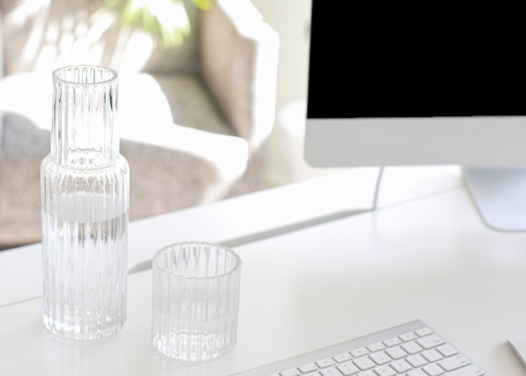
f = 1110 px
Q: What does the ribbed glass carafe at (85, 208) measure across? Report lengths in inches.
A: around 3 inches
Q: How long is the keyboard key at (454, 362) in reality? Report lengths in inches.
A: around 1 inch
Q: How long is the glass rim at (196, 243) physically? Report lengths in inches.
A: around 3 inches
